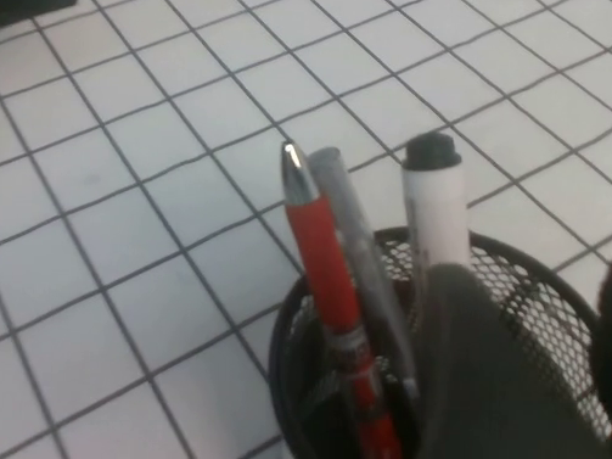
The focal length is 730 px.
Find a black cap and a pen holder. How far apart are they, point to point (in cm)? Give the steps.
Black cap: at (431, 151), depth ≈ 19.7 cm
Pen holder: at (307, 380), depth ≈ 25.4 cm
Offset across the image ≈ 8.3 cm
Depth offset = 25.4 - 19.7 = 5.7 cm
Total distance = √(offset across the image² + depth offset²) = √(8.3² + 5.7²) = 10.1 cm
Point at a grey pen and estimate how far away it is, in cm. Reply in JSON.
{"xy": [380, 303], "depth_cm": 22.0}
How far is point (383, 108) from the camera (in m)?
0.40
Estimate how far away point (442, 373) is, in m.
0.07
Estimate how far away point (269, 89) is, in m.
0.41
